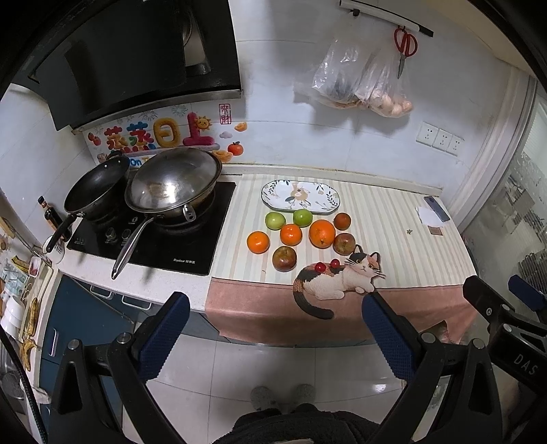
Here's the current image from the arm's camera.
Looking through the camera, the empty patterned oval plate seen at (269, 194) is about 74.2cm away.
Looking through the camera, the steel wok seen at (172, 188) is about 50.3cm away.
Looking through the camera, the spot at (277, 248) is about 55.2cm away.
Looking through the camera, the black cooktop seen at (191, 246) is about 59.9cm away.
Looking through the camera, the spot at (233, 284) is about 53.2cm away.
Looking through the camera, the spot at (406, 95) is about 46.1cm away.
